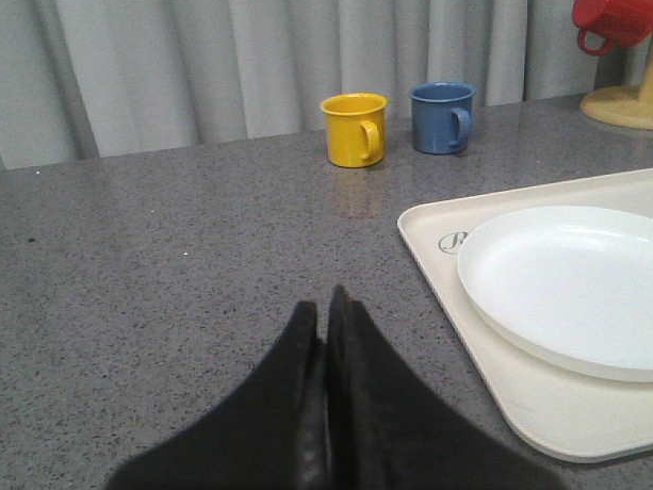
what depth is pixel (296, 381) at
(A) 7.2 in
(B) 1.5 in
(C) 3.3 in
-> (C)
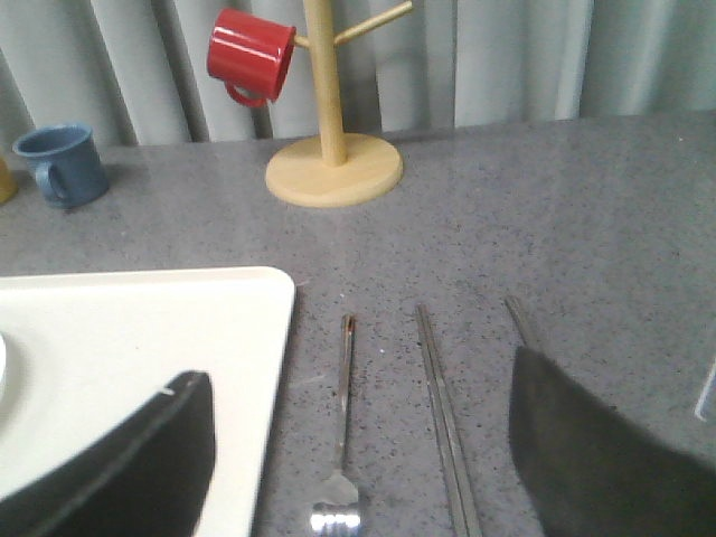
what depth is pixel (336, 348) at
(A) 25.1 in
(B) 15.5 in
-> (B)
